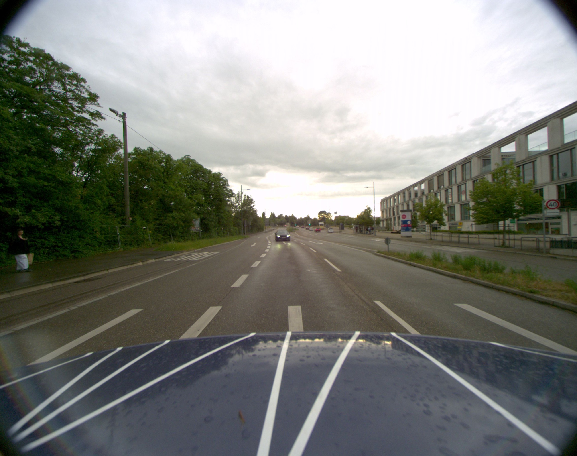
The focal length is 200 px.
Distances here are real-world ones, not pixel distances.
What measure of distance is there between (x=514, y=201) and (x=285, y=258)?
17387mm

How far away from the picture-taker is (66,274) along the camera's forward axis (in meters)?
8.15

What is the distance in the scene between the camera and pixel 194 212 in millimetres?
29747

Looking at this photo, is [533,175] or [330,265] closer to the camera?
[330,265]

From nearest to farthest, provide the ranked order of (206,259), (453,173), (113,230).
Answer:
(206,259)
(113,230)
(453,173)

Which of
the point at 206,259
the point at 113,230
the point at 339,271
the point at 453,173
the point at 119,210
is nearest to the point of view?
the point at 339,271

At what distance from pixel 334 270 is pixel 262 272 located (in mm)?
2723

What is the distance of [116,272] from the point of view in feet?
29.5

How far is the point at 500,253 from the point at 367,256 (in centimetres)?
985

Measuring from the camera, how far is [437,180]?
49.7 meters

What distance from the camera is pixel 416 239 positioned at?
24565mm

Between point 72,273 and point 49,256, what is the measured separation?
521 cm

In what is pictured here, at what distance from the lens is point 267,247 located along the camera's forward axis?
18682 mm

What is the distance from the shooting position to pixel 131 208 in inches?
834

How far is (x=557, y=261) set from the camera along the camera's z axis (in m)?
10.5

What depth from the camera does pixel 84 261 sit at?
11155 mm

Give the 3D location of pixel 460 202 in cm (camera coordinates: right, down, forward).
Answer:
(3510, -577, 4177)

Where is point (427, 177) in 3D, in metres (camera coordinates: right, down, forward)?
(36.99, -14.28, 54.51)

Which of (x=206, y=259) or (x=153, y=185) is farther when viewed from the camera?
(x=153, y=185)

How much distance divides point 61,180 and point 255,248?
12.1m

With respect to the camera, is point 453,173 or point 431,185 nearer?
point 453,173

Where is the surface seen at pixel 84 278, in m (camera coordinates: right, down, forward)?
(-7.77, 1.82, 7.67)

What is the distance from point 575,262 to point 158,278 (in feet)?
63.0
